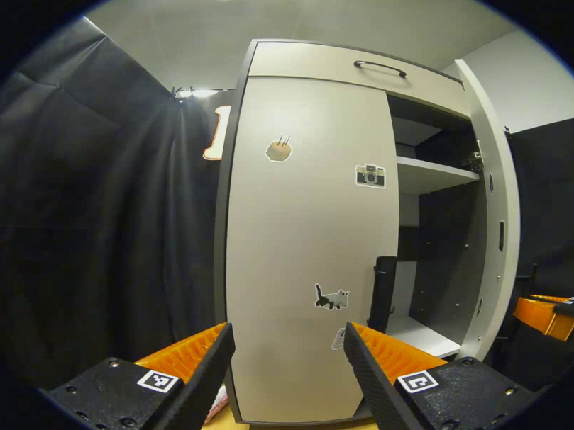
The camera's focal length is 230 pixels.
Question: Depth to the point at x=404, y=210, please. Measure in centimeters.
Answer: 59.9 centimeters

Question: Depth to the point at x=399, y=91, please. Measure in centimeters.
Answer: 34.2 centimeters

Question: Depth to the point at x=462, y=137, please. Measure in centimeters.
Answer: 39.8 centimeters

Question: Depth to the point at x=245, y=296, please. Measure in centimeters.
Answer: 29.7 centimeters

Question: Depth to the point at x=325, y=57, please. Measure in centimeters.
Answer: 34.2 centimeters

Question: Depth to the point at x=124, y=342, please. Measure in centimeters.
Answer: 48.2 centimeters

